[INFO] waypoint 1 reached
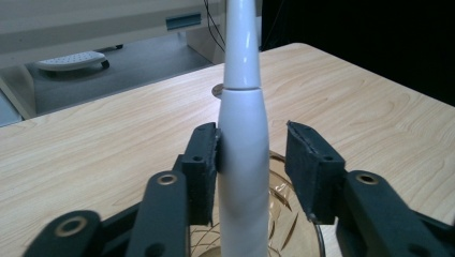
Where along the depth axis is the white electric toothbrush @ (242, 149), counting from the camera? That's 0.09 metres.
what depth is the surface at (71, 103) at About 1.38 metres.
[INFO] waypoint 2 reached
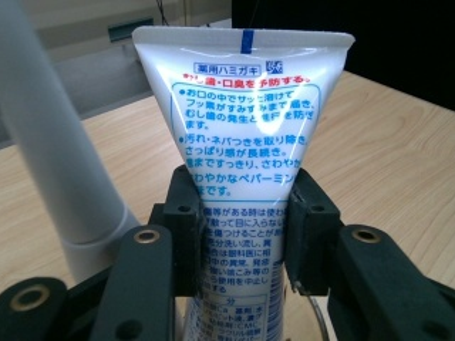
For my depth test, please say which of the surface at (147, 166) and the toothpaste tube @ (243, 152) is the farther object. The surface at (147, 166) lies farther out.
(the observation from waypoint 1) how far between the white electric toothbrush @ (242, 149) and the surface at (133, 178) About 0.18 metres, straight-line.
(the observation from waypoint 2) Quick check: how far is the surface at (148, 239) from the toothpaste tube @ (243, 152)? Just about 0.04 metres.
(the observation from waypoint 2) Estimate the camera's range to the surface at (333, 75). 0.10 metres, roughly.
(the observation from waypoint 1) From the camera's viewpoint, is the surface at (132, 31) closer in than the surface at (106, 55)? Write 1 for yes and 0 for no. 1
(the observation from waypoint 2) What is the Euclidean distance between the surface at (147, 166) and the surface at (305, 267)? Roughly 0.25 metres in a straight line.
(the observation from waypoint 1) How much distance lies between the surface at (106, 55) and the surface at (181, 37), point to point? About 0.66 metres apart.
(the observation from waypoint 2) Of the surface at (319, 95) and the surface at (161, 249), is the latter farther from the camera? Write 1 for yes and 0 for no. 0
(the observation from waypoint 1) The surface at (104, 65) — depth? Maybe 1.75 metres.
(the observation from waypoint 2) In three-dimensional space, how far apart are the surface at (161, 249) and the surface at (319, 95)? About 0.06 metres, straight-line.
